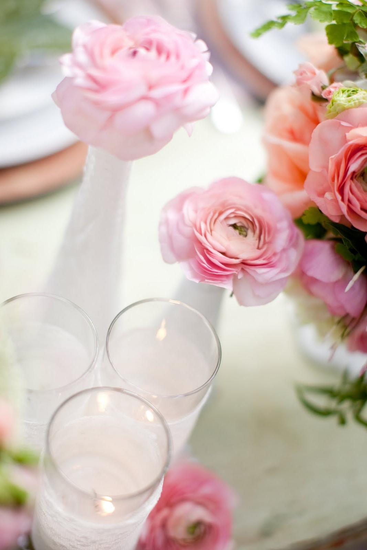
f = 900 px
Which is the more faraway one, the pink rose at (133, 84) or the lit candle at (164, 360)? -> lit candle
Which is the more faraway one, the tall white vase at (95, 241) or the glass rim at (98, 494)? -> tall white vase
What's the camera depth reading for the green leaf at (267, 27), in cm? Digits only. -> 48.7
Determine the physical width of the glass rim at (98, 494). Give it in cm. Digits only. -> 5.6
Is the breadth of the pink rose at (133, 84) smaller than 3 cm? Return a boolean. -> false
